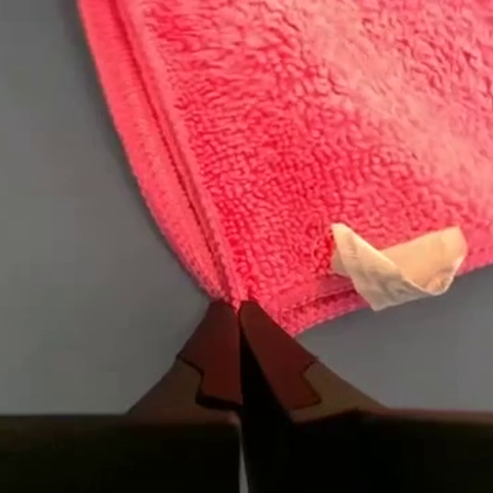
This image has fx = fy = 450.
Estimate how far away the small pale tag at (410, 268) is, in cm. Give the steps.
True size ~ 2.8 cm
Edges: (332, 266), (456, 270)
Size in the image = sqrt((456 - 332)**2 + (270 - 266)**2) = 124 px
Distance = focal length * true size / size in the image = 450 * 2.8 / 124 = 10.2 cm
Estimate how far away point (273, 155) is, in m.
0.116
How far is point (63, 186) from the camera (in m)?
0.116
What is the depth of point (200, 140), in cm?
11.6
